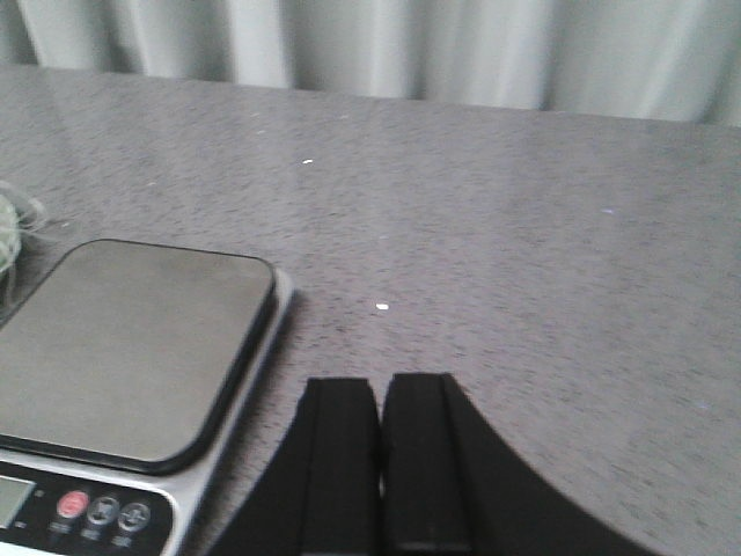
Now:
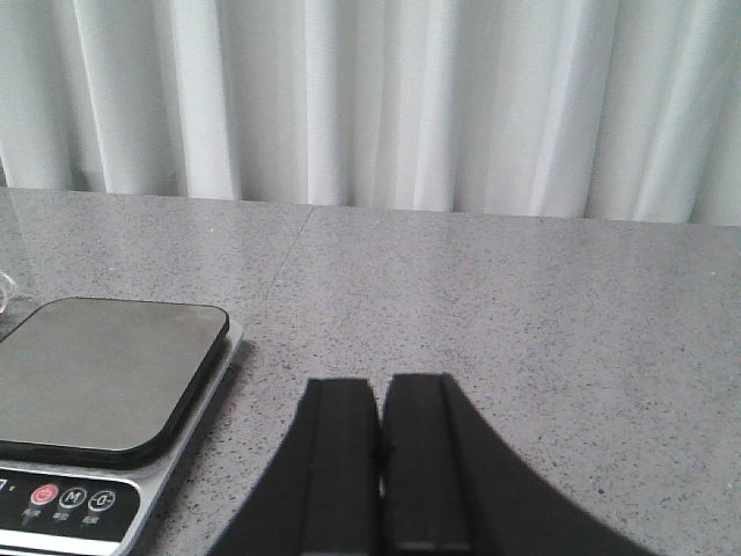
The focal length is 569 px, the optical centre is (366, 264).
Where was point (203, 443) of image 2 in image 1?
[247, 427]
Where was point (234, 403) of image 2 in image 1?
[282, 376]
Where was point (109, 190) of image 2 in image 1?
[149, 72]
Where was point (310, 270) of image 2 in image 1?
[370, 193]
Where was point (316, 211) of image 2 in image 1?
[379, 107]
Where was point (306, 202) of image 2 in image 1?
[368, 93]
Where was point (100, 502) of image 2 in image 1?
[132, 518]
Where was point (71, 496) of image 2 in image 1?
[101, 508]
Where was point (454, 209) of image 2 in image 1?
[546, 105]
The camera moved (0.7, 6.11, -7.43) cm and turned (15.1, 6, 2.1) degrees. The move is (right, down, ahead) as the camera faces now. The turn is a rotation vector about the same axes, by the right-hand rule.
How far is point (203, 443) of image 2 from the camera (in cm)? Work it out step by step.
In image 1: (247, 427)
Lens distortion: small
Corrected for the turn = (247, 427) rotated by (-15.1, -6, -2.1) degrees = (174, 622)
Disparity in y = 622 - 443 = 179 px
Pixels from centre = 622 - 264 = 358 px
Depth = (focal length × move down - pixels from centre × move ahead) / disparity = (569 × 6.11 - 358 × (-7.43)) / 179 = (3476.59 - (-2659.94)) / 179 = 6136.53 / 179 = 34.3 cm
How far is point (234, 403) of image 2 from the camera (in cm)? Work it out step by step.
In image 1: (282, 376)
Lens distortion: small
Corrected for the turn = (282, 376) rotated by (-15.1, -6, -2.1) degrees = (216, 554)
Disparity in y = 554 - 403 = 151 px
Pixels from centre = 554 - 264 = 290 px
Depth = (focal length × move down - pixels from centre × move ahead) / disparity = (569 × 6.11 - 290 × (-7.43)) / 151 = (3476.59 - (-2154.7)) / 151 = 5631.29 / 151 = 37.3 cm
